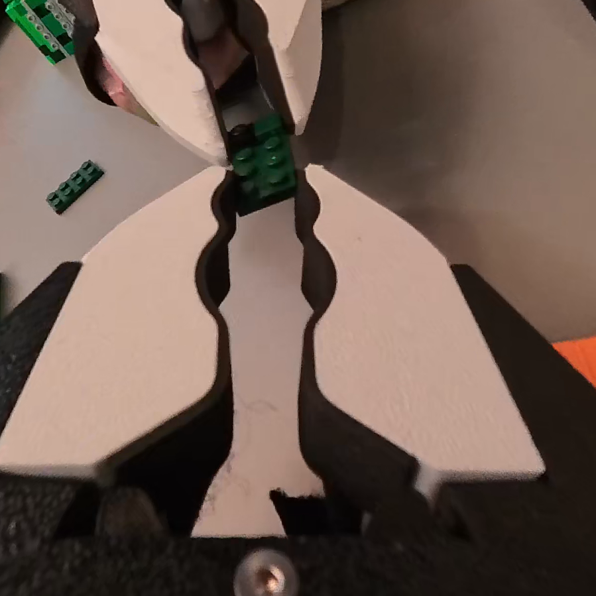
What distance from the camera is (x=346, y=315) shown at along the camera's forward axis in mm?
87

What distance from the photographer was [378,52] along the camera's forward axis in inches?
9.29

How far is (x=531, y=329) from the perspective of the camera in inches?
3.42

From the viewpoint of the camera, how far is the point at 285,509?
15.7 cm

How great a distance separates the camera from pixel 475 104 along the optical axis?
0.200m

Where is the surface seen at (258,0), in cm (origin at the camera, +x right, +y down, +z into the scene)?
(-1.2, -8.6, 14.1)

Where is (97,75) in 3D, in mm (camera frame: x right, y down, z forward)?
(-74, -82, 179)

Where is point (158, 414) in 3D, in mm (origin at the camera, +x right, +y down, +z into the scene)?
(-18, 14, 71)

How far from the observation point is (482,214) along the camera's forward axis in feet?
0.580

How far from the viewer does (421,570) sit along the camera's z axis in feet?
0.185

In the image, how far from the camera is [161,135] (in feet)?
0.879

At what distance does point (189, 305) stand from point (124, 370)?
0.015 meters

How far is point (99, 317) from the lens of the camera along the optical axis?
0.083 metres
